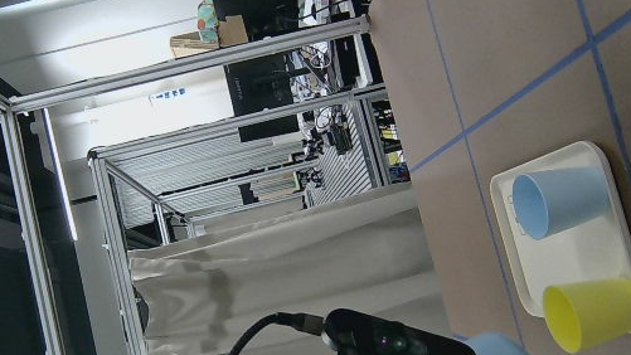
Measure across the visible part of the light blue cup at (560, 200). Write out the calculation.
Physical span ≈ 6.5 cm
Opposite edges: (555, 170), (566, 228)
Span in the image = √((566 − 555)² + (228 − 170)²) = 59 px
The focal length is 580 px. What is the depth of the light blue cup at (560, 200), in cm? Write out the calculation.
Depth = focal length × physical span ÷ span in the image = 580 × 6.5 ÷ 59 = 63.9 cm
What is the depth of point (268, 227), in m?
1.990
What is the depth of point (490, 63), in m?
0.853
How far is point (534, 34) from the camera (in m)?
0.716
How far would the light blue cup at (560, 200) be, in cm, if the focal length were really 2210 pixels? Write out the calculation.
Depth = focal length × physical span ÷ span in the image = 2210 × 6.5 ÷ 59 = 243.5 cm
